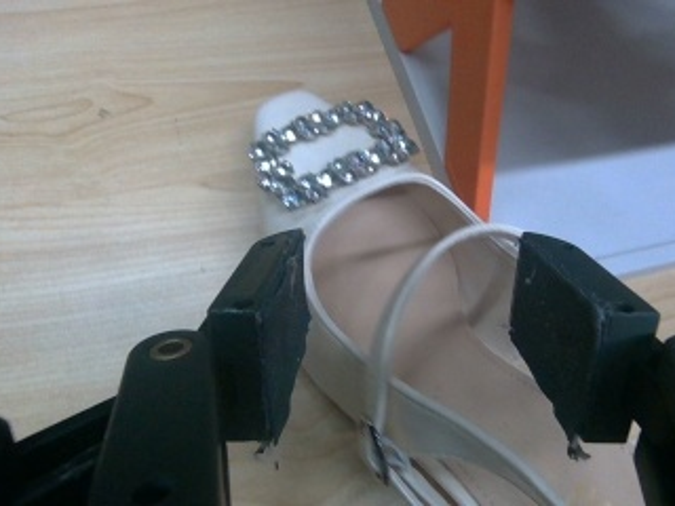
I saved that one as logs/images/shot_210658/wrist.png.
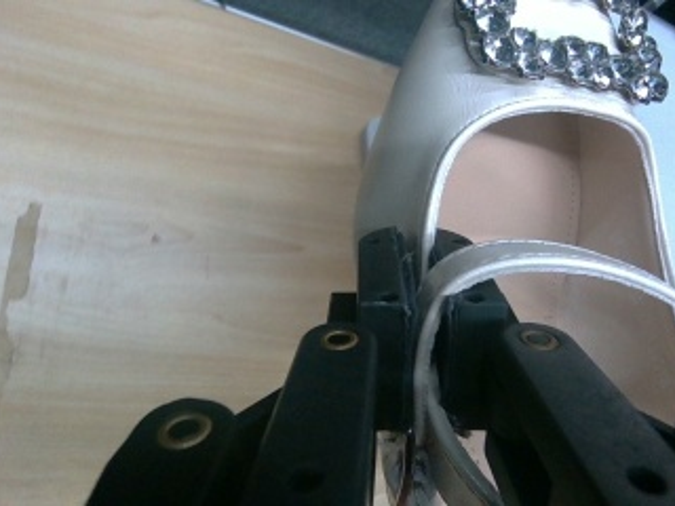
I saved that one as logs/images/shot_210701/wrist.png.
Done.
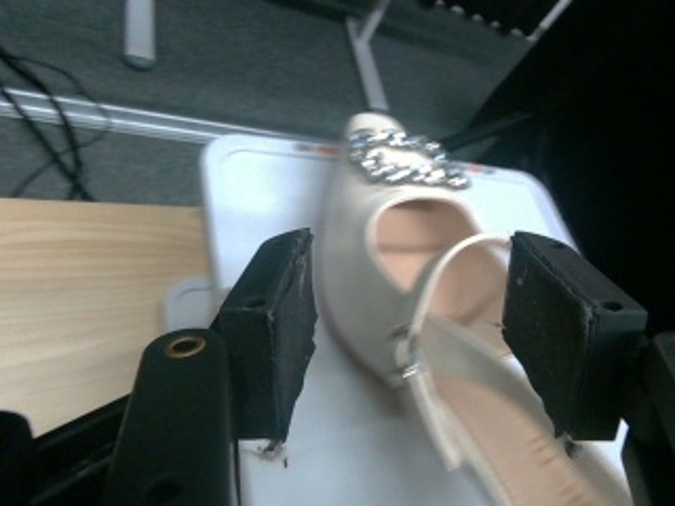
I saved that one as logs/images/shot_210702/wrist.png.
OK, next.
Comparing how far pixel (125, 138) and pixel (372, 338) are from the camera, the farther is pixel (125, 138).
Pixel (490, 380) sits 13 centimetres from the camera.
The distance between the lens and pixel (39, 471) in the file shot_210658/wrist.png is 6 centimetres.
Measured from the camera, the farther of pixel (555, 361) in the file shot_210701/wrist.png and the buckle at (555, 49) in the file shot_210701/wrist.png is the buckle at (555, 49) in the file shot_210701/wrist.png.
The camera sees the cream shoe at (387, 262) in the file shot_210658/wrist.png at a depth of 18 centimetres.
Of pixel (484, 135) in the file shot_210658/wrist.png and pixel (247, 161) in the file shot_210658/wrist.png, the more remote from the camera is pixel (247, 161) in the file shot_210658/wrist.png.
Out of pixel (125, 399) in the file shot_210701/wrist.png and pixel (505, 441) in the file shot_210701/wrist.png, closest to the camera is pixel (505, 441) in the file shot_210701/wrist.png.
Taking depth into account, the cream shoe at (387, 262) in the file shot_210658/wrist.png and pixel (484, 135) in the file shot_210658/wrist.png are 6 centimetres apart.
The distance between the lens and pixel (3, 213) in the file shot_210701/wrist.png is 25 centimetres.
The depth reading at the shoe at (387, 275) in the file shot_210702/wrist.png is 17 centimetres.
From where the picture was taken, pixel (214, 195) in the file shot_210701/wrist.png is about 31 centimetres away.
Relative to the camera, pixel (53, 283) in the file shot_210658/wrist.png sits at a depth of 18 centimetres.
